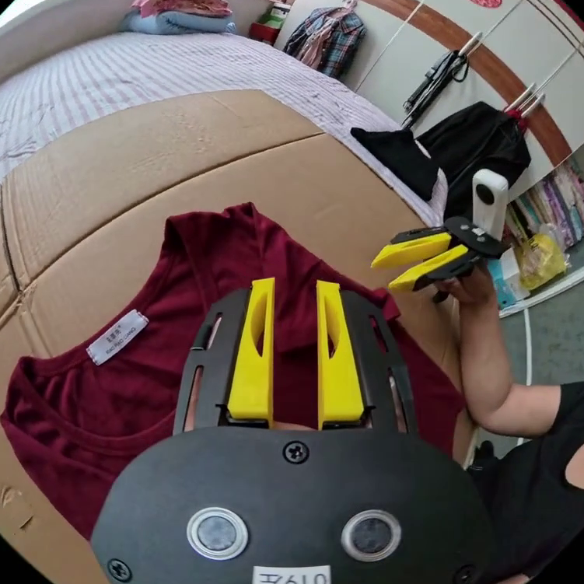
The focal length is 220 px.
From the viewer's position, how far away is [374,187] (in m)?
0.85

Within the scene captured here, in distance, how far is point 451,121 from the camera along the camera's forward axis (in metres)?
1.92

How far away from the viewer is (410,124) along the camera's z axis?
236.0 cm

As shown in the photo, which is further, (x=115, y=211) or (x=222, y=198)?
(x=222, y=198)

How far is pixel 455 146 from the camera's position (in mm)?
2068

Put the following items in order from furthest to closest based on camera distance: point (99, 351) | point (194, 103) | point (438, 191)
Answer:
1. point (438, 191)
2. point (194, 103)
3. point (99, 351)

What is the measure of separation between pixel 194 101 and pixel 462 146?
325.0cm

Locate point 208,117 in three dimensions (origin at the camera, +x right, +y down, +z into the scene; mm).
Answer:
(-310, -644, 627)

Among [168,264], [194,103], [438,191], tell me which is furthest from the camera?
[438,191]

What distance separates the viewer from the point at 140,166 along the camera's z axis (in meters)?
0.45

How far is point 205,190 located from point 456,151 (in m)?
3.34

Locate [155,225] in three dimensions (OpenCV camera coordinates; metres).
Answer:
(-0.305, -0.146, 0.423)

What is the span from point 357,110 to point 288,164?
133.1 cm

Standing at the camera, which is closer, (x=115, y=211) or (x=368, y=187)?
(x=115, y=211)

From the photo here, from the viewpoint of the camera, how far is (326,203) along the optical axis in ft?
2.20

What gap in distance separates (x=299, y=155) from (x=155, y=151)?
502 mm

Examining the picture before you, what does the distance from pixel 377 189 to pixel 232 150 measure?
24.37 inches

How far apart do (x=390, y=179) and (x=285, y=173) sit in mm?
668

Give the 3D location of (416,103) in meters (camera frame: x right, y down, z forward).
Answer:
(1.790, -2.670, 2.104)

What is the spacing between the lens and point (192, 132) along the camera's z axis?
56.7 cm

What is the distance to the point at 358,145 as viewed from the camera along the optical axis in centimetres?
101.4

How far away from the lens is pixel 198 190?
0.50 metres
